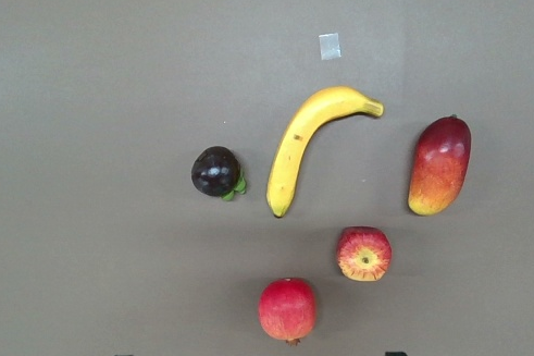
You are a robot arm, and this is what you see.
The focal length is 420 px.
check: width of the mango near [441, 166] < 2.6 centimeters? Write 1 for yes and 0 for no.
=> 0
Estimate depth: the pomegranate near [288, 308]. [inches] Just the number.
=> 20.6
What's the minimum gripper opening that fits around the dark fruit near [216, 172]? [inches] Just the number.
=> 2.2
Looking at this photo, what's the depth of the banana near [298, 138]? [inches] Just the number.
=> 20.0
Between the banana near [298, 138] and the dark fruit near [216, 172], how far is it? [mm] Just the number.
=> 106
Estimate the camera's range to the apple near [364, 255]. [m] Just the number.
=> 0.502
